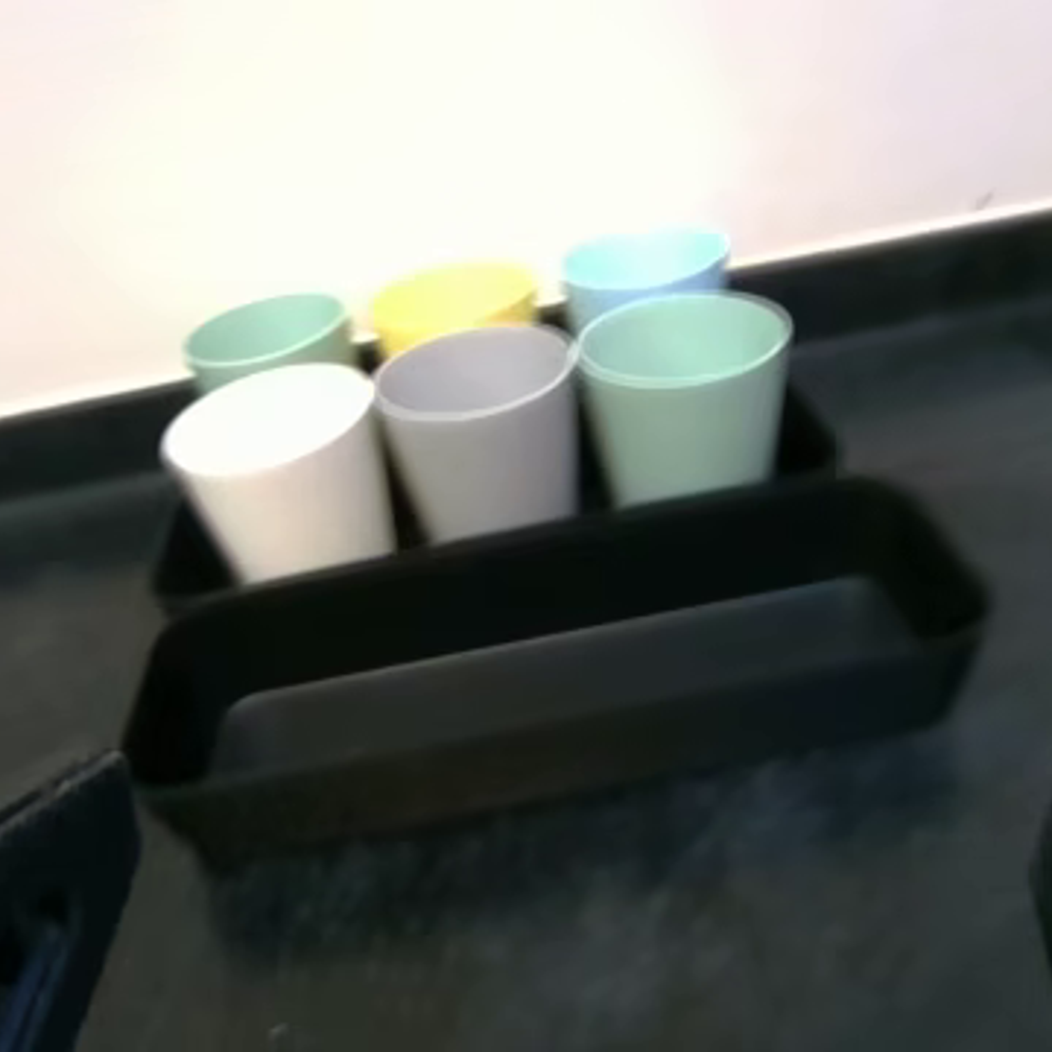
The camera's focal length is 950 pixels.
Question: Out of the white cup at column 311, row 507 and the black tray at column 585, row 656, which is larger in reality?
Options: the black tray | the white cup
Answer: the black tray

Question: Across the image, toward the white cup at column 311, row 507, which way does the black tray at column 585, row 656 need to go? Left or right?
Options: right | left
Answer: left

Question: On screen, is the black tray at column 585, row 656 positioned down or up compared with the yellow cup at column 454, row 296?
Options: up | down
Answer: down

Question: What 3D move in camera directions (left/right, up/down, forward/back) takes the white cup at column 311, row 507 to the position of the yellow cup at column 454, row 296?
Options: 4 cm left, 11 cm up, 13 cm forward | 4 cm right, 11 cm up, 13 cm forward | 4 cm right, 11 cm down, 13 cm forward | 4 cm left, 11 cm down, 13 cm forward
Answer: 4 cm right, 11 cm up, 13 cm forward

